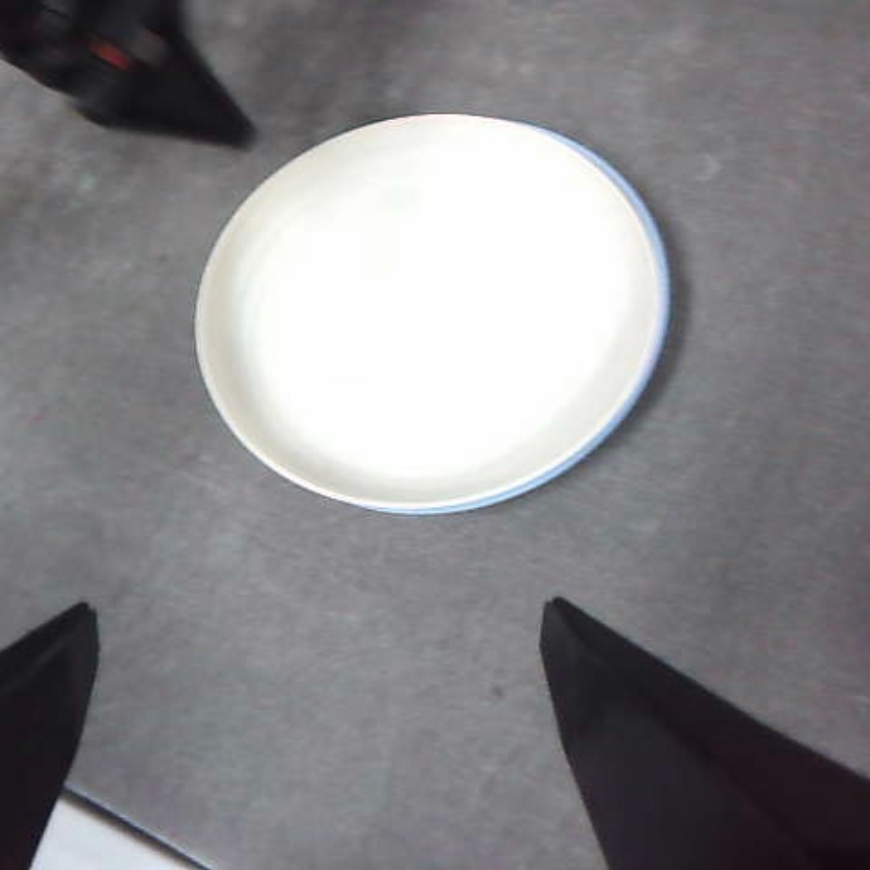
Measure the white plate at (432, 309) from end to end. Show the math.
Real size ≈ 21.7 cm
Endpoints: (196, 314), (666, 314)
Size in the image = 666 - 196 = 470 px
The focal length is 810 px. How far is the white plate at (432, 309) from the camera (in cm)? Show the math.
Depth = focal length × real size / size in the image = 810 × 21.7 / 470 = 37.4 cm
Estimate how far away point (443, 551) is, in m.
0.354
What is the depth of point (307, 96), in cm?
46.6
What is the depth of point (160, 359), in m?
0.427
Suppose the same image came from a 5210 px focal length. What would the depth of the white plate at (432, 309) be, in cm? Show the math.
Depth = focal length × real size / size in the image = 5210 × 21.7 / 470 = 240.5 cm
